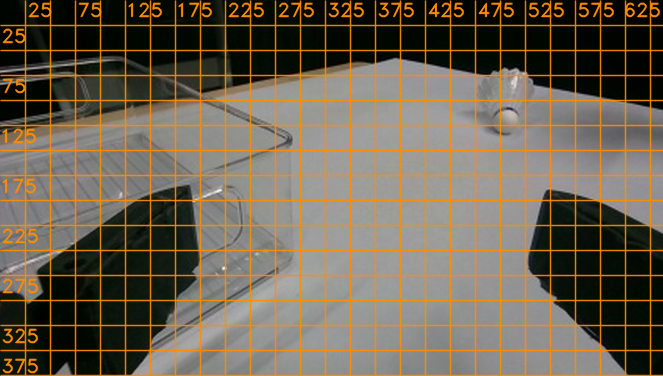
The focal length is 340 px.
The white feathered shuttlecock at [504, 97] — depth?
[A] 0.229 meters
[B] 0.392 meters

[B] 0.392 meters

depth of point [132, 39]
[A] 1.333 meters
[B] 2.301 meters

[A] 1.333 meters

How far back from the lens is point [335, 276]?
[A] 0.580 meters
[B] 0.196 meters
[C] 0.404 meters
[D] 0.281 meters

[B] 0.196 meters

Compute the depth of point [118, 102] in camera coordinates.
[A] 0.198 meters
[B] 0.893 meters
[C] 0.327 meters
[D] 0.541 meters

[C] 0.327 meters

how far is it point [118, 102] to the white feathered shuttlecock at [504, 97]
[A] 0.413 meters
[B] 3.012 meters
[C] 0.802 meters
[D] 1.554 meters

[A] 0.413 meters

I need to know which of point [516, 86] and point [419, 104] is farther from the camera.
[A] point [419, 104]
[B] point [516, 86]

[A] point [419, 104]

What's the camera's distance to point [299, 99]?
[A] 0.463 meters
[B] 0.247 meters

[A] 0.463 meters

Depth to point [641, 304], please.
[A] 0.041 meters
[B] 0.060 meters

[B] 0.060 meters

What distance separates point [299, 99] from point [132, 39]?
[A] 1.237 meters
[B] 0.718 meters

[A] 1.237 meters

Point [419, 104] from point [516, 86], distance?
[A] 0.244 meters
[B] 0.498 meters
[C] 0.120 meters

[C] 0.120 meters

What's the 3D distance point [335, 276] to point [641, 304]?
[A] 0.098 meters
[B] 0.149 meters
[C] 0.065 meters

[B] 0.149 meters

